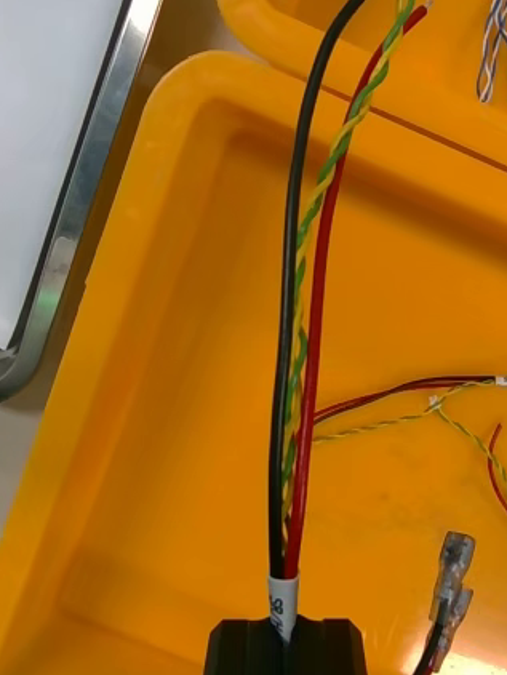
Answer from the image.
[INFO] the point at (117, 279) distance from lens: 23 centimetres
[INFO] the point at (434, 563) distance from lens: 31 centimetres
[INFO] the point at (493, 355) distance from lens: 28 centimetres
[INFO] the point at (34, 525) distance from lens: 26 centimetres
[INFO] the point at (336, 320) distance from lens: 29 centimetres
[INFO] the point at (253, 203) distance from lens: 28 centimetres
